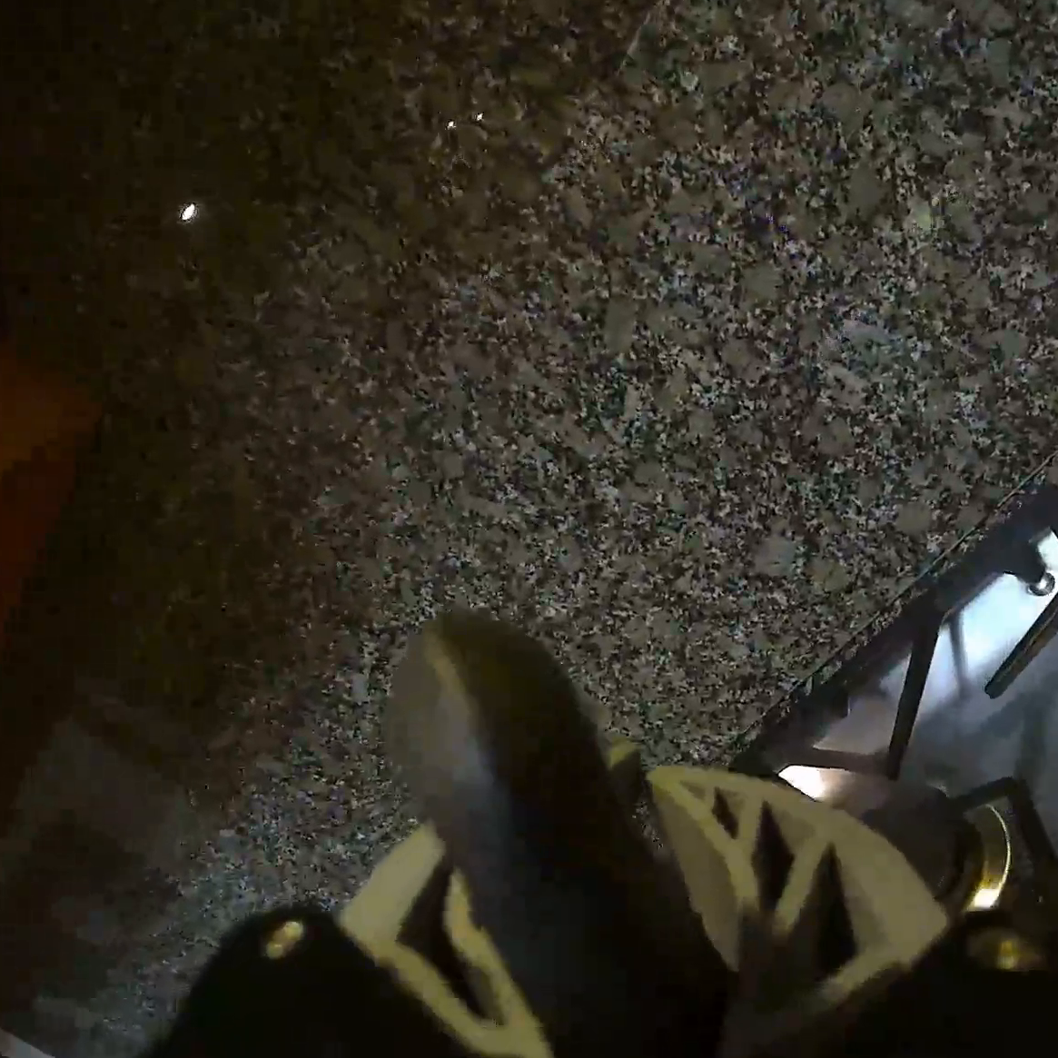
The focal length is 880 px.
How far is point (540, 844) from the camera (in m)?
0.075
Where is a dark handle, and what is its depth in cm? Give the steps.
Pixel: (603, 967)
Edge pixels: (499, 950), (659, 863)
Apparent span = sqrt((659 - 499)^2 + (950 - 863)^2) = 182 px
Physical span: about 1.6 cm
Distance = focal length * physical span / apparent span = 880 * 1.6 / 182 = 7.7 cm
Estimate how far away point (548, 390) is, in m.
0.492
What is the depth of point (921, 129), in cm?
41.8
